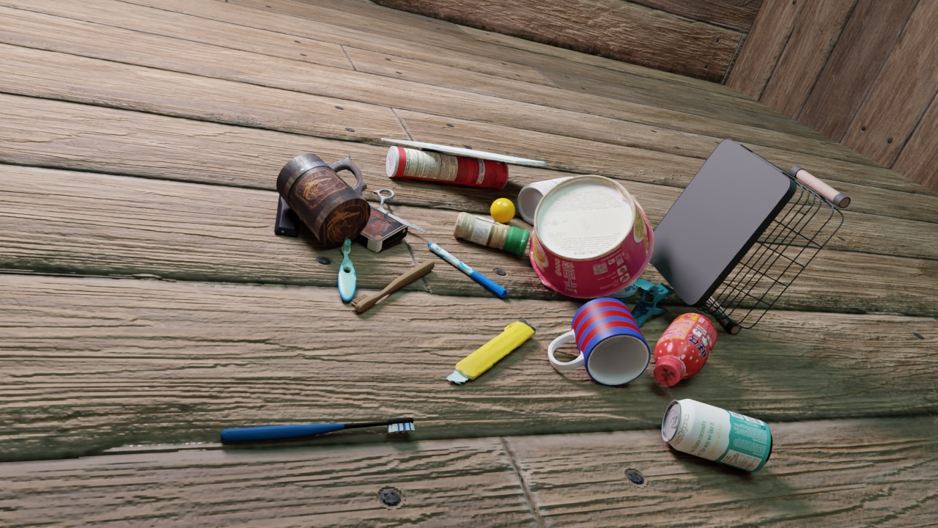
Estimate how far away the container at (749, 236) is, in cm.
95.3
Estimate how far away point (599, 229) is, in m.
0.900
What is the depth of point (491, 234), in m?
0.985
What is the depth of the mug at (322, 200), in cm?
89.7
